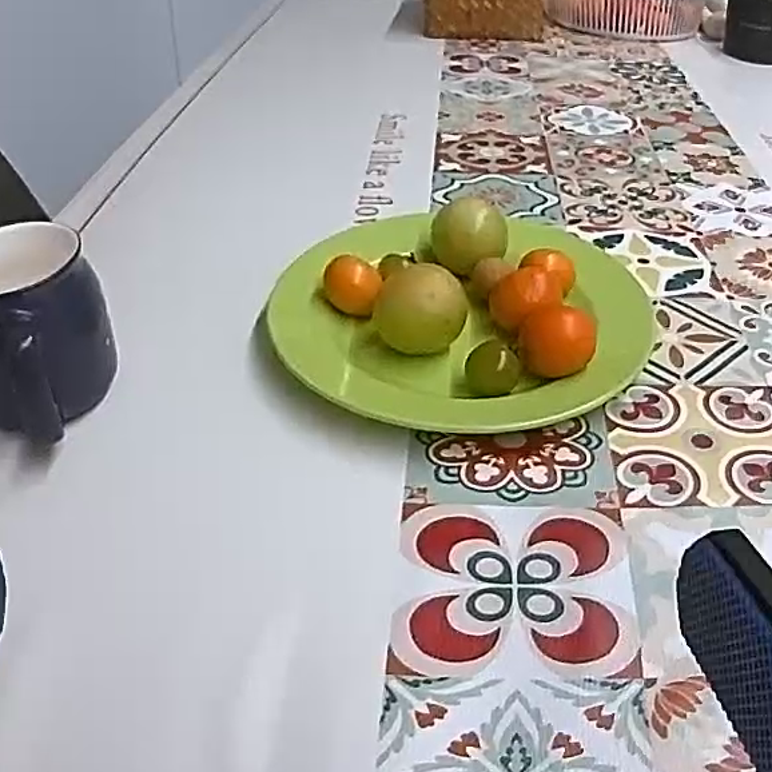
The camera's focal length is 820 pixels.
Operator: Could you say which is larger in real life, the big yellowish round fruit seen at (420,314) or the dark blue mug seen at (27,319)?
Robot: the dark blue mug
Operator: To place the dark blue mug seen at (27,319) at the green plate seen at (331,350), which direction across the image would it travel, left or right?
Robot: right
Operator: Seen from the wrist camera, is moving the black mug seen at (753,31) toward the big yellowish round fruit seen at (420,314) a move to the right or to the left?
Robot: left
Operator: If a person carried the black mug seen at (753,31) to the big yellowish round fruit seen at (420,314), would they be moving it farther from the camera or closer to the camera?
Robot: closer
